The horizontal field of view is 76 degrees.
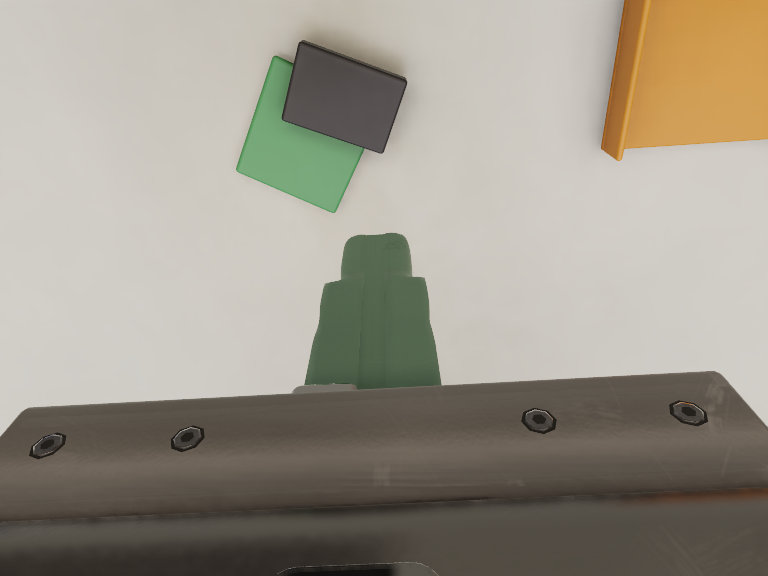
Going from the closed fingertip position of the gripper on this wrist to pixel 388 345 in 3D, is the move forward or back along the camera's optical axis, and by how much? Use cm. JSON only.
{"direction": "back", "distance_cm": 5.7}

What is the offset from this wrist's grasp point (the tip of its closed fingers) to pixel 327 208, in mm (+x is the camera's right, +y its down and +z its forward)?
(-28, -33, 97)

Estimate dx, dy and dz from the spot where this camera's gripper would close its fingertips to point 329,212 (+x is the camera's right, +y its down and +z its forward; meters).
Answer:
(-0.027, -0.032, 0.103)

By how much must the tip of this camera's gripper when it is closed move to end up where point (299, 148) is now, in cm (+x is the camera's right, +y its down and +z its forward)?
(-4.0, -6.0, 8.1)

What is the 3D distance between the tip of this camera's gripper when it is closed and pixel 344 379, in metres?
0.07

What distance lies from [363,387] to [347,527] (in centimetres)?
4.1

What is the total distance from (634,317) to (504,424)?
270 mm

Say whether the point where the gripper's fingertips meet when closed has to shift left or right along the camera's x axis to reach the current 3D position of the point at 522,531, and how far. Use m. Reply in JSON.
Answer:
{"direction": "right", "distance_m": 0.017}

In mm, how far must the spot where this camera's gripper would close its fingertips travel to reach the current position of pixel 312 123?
98

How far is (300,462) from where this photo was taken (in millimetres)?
67

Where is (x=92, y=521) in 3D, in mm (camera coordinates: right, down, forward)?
(-36, 29, 61)

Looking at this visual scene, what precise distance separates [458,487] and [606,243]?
0.25 meters

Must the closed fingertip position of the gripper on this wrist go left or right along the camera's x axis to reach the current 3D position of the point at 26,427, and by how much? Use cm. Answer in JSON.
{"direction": "left", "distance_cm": 5.3}

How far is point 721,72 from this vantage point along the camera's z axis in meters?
0.23

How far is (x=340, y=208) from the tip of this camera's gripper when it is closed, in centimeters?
10.9

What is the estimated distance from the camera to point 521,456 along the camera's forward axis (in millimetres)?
65

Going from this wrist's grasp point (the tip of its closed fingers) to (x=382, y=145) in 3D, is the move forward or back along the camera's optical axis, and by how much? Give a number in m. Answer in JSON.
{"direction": "forward", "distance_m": 0.070}

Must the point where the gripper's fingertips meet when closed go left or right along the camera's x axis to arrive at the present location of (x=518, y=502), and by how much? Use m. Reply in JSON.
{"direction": "right", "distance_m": 0.018}

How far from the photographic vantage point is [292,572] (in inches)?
2.07

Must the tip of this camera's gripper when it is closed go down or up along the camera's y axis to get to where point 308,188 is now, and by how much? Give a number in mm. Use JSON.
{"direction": "up", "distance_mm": 42}
